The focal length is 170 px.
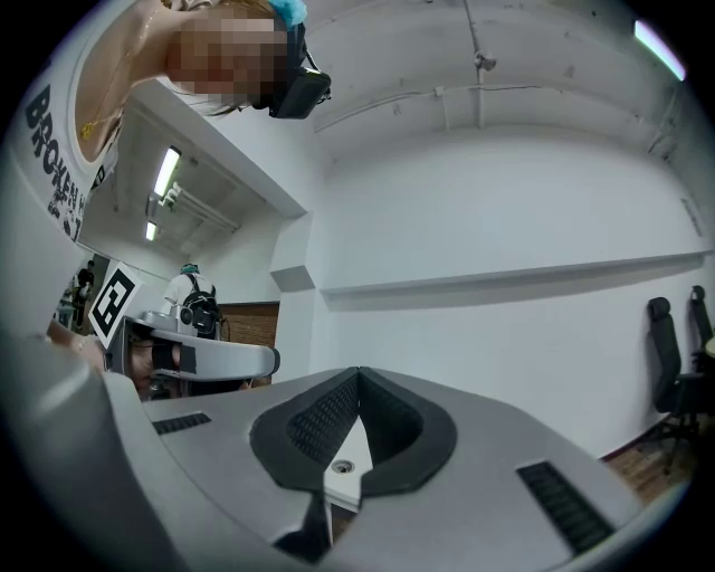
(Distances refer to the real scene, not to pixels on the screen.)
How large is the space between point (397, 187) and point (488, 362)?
1.51m

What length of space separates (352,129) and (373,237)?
1441 millimetres

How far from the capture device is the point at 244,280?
2.03 meters

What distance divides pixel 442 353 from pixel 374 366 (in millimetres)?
478

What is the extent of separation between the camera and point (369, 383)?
95 mm

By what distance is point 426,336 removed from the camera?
3.467 feet

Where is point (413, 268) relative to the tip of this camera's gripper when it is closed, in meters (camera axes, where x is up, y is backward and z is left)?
(0.155, -0.966, -0.364)

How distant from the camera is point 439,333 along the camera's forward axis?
3.373 feet

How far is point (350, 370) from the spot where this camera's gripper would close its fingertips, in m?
0.005

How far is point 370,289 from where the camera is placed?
4.298 feet

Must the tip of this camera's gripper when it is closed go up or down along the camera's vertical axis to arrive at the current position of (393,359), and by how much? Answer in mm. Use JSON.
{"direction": "down", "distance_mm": 466}

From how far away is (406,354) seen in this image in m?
1.07

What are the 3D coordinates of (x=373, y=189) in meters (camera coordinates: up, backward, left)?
(0.891, -1.456, -0.133)

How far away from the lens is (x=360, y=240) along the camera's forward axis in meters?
1.32

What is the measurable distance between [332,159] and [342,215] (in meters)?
1.10

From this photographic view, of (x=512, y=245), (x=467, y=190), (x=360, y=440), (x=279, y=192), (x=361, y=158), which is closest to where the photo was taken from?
(x=360, y=440)

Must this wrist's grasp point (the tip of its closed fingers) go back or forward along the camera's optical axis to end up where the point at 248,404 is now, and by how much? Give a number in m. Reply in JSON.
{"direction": "back", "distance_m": 0.056}

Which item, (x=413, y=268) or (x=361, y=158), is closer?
(x=413, y=268)

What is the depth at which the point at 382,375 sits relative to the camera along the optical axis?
9.6 centimetres

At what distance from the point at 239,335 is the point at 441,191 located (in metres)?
2.83

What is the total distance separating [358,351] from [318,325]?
36.4cm

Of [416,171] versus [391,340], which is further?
[416,171]

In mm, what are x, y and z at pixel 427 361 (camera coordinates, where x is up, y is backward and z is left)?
(-505, -1002, -443)

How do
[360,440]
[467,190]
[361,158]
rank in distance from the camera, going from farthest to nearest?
[361,158]
[467,190]
[360,440]

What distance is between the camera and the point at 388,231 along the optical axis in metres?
1.24

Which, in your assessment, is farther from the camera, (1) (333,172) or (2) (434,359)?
(1) (333,172)

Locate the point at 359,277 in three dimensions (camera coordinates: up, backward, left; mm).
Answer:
(48, -1225, 2)
